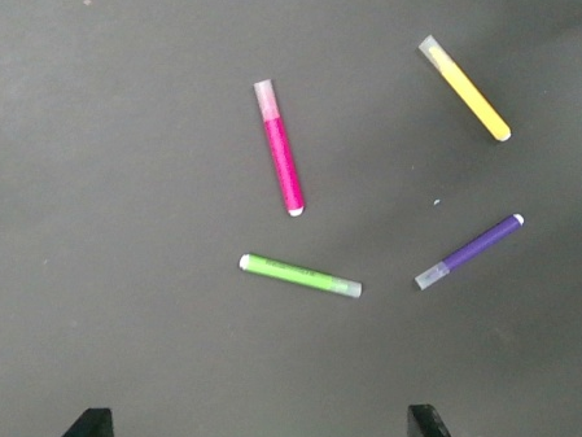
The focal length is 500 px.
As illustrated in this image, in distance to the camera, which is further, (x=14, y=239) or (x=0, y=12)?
(x=14, y=239)

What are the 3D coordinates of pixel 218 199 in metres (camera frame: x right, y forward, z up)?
(-0.073, 0.507, 0.019)

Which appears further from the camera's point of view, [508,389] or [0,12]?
[508,389]

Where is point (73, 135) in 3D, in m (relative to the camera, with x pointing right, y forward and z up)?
(-0.204, 0.476, 0.077)

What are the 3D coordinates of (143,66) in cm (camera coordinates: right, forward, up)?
(-13.5, 46.8, 13.8)

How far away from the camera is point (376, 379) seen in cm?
58.0

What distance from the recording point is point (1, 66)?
0.454 metres

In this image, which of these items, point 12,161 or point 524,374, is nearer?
point 12,161

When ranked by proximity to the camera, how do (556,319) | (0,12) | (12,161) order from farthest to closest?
1. (556,319)
2. (12,161)
3. (0,12)

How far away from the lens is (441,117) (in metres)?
0.513

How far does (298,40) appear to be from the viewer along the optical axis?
0.479 meters

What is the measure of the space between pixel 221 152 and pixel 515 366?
0.431 meters

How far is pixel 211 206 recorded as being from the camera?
50.8 cm

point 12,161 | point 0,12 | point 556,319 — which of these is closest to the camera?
point 0,12

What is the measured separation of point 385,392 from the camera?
0.585m

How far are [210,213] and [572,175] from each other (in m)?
0.391

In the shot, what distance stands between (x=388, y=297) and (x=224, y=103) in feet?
0.887

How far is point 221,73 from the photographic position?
0.478 metres

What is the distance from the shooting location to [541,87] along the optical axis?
1.694ft

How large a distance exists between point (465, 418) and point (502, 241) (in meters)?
0.230

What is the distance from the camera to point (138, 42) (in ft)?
1.518

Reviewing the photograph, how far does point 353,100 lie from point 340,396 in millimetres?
334

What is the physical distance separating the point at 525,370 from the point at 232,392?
0.356 metres
